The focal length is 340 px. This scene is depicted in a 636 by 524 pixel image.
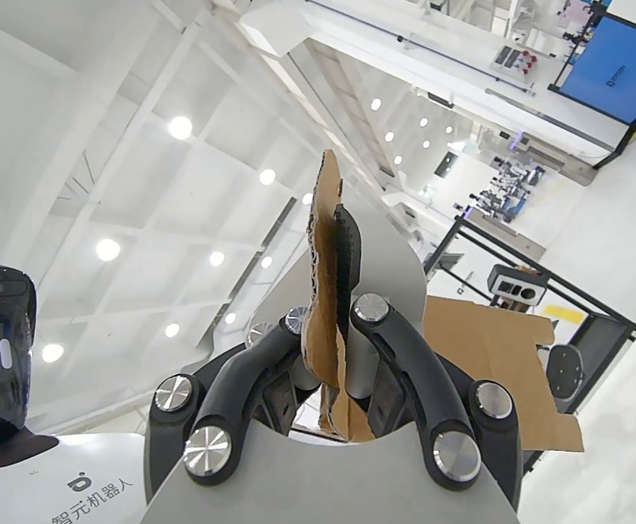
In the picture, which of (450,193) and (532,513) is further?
(450,193)

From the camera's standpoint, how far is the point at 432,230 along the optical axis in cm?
561.2

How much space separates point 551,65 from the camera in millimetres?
3183

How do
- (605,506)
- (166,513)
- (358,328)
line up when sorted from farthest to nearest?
(605,506), (358,328), (166,513)

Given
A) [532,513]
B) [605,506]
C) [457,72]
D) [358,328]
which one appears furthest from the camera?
[457,72]

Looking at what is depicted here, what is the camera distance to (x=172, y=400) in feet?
0.264

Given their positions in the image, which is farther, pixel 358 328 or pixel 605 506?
pixel 605 506

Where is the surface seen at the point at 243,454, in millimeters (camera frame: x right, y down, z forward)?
(-14, 36, 66)

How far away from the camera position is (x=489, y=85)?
3190mm

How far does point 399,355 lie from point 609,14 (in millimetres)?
3978

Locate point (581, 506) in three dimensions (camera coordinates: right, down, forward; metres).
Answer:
(0.355, 0.338, 0.438)

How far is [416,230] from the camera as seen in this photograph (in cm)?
575.5

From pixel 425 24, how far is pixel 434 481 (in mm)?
3902

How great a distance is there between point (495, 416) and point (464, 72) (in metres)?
3.886

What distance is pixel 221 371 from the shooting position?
0.082 meters

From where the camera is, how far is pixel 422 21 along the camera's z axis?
2984mm

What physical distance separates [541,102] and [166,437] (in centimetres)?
432.7

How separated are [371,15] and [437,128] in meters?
2.853

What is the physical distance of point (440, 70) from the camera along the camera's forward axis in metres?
3.102

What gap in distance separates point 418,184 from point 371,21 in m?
3.091

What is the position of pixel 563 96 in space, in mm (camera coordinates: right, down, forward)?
(2627, -1769, 3189)

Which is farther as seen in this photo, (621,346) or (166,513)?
(621,346)

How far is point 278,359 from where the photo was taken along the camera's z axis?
8.6 cm
